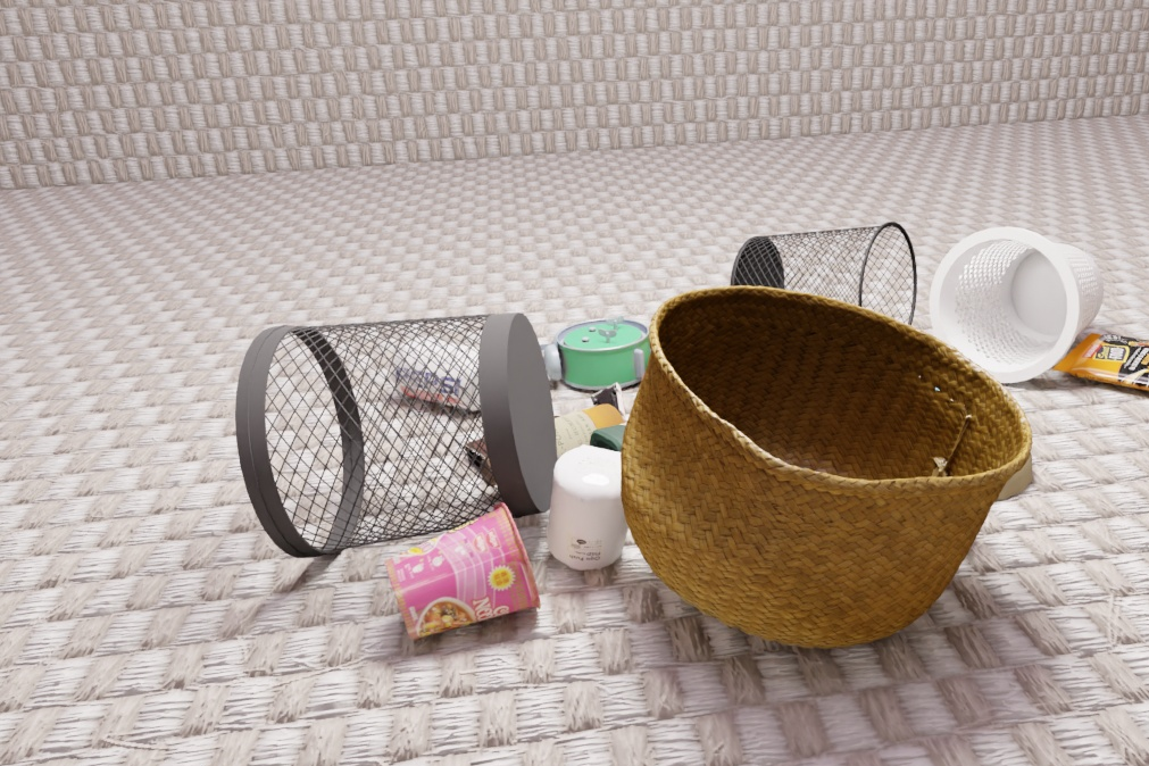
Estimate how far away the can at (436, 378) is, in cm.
131.5
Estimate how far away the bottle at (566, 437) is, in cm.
111.1
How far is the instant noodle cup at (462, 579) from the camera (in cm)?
87.8
